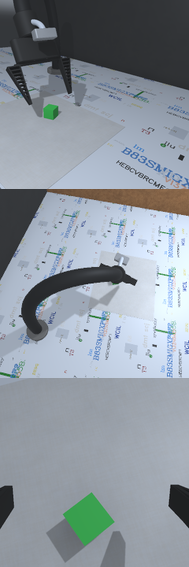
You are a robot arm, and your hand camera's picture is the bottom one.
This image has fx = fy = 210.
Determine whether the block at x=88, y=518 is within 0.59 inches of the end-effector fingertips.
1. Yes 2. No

2

